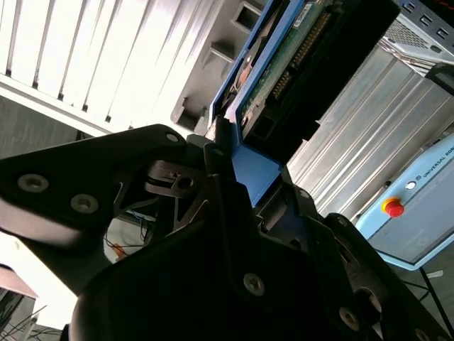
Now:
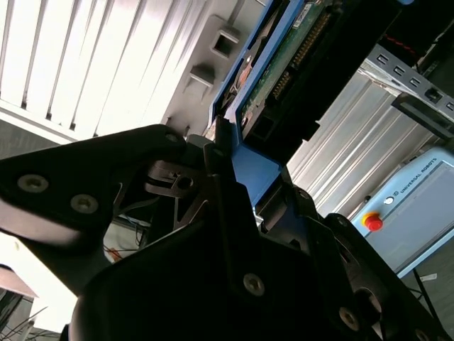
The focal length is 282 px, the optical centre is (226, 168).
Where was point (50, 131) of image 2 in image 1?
[61, 112]
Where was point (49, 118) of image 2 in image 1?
[61, 99]
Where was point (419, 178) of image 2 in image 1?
[443, 162]
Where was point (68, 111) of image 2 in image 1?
[80, 93]
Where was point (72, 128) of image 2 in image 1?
[85, 110]
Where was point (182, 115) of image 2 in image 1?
[200, 94]
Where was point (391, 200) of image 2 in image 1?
[413, 185]
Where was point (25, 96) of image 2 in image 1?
[37, 76]
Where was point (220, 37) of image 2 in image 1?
[243, 9]
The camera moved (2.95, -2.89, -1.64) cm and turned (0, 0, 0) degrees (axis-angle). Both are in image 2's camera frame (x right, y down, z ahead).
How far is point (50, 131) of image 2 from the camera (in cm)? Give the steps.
In image 1: (61, 112)
Lens distortion: small
Without the rotation = (61, 112) rotated by (0, 0, 0) degrees = (61, 112)
Parallax in y = 112 − 131 = -19 px
Pixels from centre = 112 − 168 = -56 px
Depth = (focal length × move down − pixels from centre × move ahead) ÷ parallax = (282 × (-2.89) − (-56) × (-1.64)) ÷ (-19) = (-814.98 − 91.84) ÷ (-19) = -906.82 ÷ (-19) = 47.7 cm
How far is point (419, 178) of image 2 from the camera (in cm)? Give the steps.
In image 1: (443, 162)
Lens distortion: small
Without the rotation = (443, 162) rotated by (0, 0, 0) degrees = (443, 162)
Parallax in x = 443 − 419 = 24 px
Pixels from centre = 443 − 226 = 217 px
Depth = (focal length × move right − pixels from centre × move ahead) ÷ parallax = (282 × 2.95 − 217 × (-1.64)) ÷ 24 = (831.9 − (-355.88)) ÷ 24 = 1187.78 ÷ 24 = 49.5 cm
